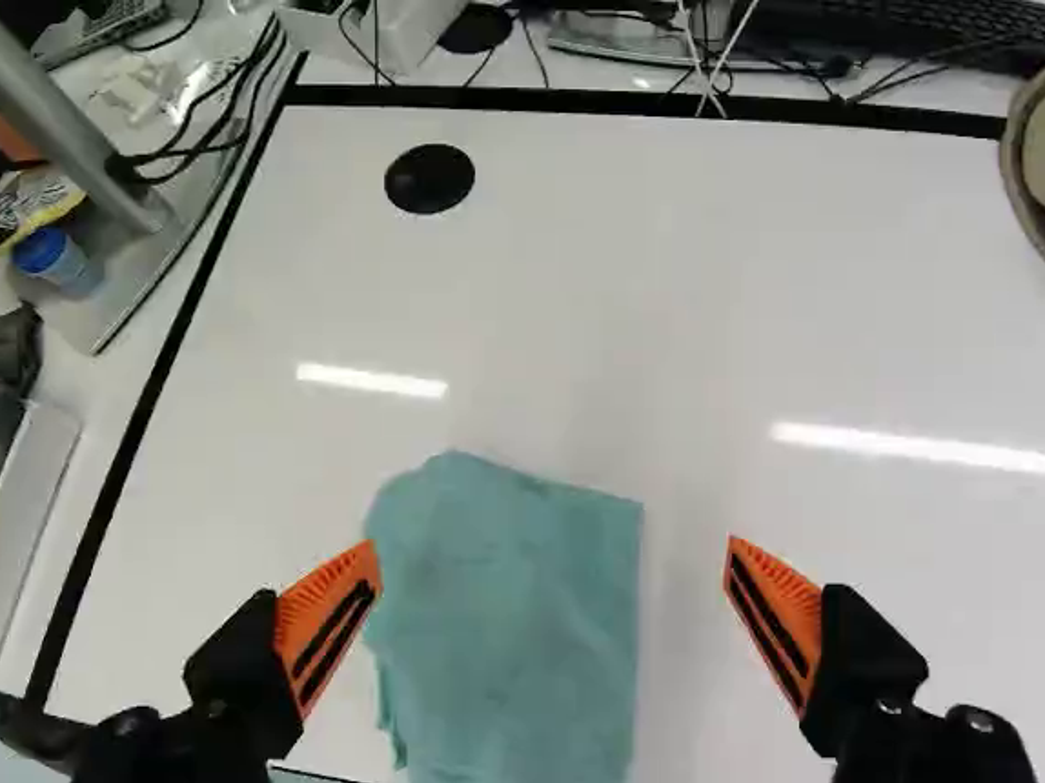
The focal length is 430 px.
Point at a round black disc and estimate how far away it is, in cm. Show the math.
Pixel: (430, 177)
Endpoints: (385, 179), (474, 179)
Size in the image = 474 - 385 = 89 px
Actual size: about 8.9 cm
Depth = focal length * actual size / size in the image = 430 * 8.9 / 89 = 43.0 cm
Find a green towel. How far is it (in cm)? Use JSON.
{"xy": [499, 632], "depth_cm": 27.7}
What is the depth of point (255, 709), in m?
0.108
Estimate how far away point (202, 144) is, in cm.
49.5
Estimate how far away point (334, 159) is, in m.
0.439
